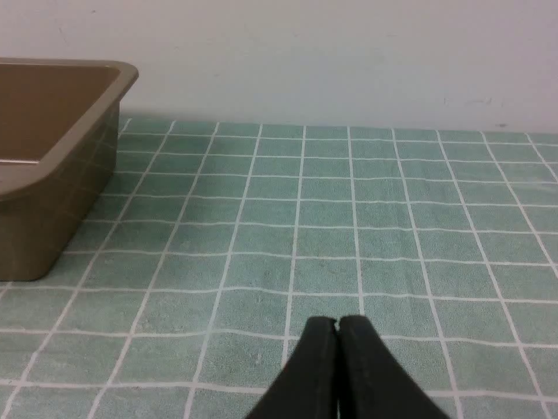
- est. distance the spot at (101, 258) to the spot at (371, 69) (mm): 338
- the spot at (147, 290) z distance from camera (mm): 369
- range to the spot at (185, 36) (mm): 564
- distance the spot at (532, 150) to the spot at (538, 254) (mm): 191
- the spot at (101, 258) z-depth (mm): 400
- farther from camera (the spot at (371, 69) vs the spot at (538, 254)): spot at (371, 69)
